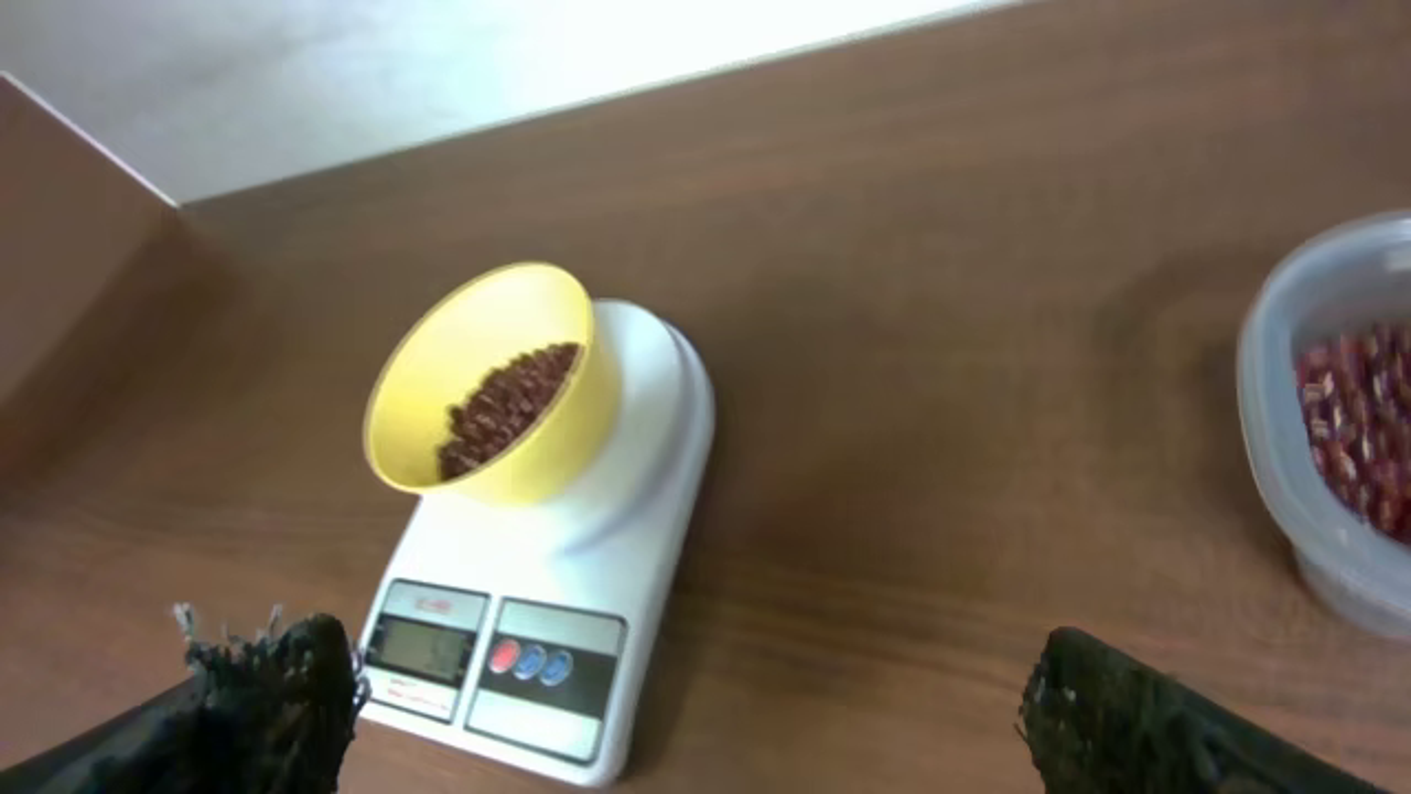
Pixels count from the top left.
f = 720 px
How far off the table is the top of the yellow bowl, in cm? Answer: Approximately 8.4 cm.
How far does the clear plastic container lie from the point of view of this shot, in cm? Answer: Approximately 20.3 cm.
